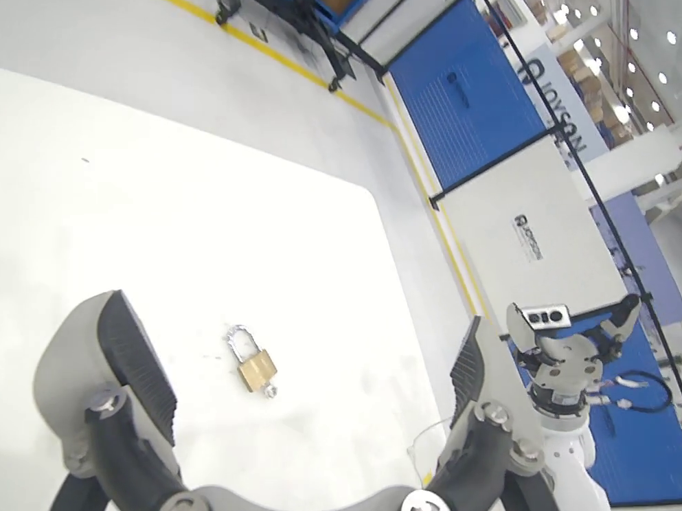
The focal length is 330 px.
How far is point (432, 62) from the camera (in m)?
2.87
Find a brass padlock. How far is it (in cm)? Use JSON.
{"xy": [257, 369], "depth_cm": 39.0}
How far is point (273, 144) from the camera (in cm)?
177.5
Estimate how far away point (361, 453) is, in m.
0.49
